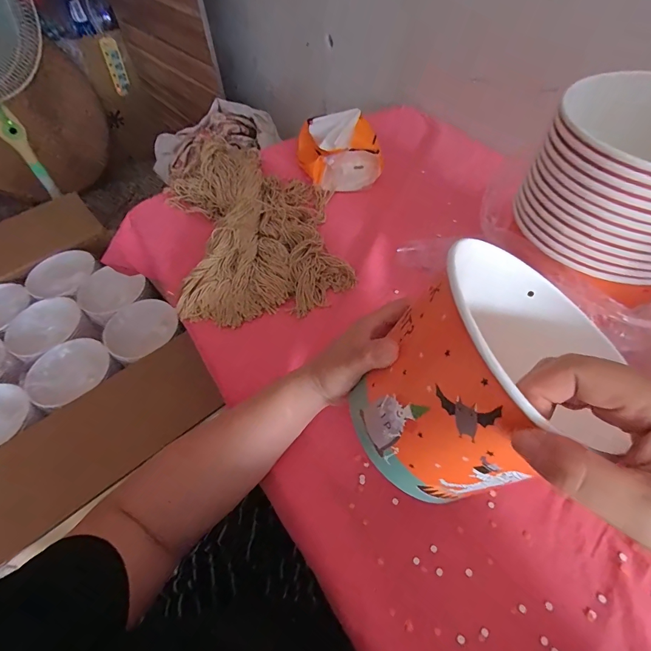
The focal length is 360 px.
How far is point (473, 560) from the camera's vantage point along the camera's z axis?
0.978 feet

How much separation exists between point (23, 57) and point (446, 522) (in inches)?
60.13

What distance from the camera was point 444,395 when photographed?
0.202 m

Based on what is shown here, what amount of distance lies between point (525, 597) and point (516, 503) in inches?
2.66

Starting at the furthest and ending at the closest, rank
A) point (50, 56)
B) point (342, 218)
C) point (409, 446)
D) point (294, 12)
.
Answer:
point (50, 56) > point (294, 12) > point (342, 218) > point (409, 446)

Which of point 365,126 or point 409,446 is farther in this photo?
point 365,126

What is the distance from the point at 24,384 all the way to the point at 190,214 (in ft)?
1.803

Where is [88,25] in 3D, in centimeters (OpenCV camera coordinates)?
(-112.4, -142.4, 172.7)

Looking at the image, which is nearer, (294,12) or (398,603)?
(398,603)

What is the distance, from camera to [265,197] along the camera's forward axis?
1.716ft

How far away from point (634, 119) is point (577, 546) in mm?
362

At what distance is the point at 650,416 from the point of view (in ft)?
0.470

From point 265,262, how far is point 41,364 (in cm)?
64.9

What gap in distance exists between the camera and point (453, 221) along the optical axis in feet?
1.772

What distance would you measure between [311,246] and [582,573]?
416 mm

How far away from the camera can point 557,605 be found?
279mm

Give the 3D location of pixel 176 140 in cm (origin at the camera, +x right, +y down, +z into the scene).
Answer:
(-46.3, -57.4, 112.9)

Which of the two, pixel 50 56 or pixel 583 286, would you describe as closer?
pixel 583 286

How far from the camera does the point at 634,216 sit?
27.7cm

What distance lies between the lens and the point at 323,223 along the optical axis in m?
0.542

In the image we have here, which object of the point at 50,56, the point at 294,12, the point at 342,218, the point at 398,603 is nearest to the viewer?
the point at 398,603

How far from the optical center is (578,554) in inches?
11.67

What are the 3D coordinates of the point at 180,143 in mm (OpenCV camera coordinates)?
(-445, -561, 1118)
